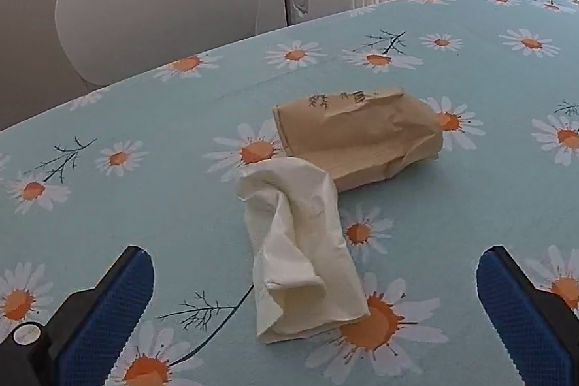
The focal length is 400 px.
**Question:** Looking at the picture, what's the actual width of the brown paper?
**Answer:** 5 centimetres

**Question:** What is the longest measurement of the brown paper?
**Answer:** 8 centimetres

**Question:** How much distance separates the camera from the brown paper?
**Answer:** 22 centimetres

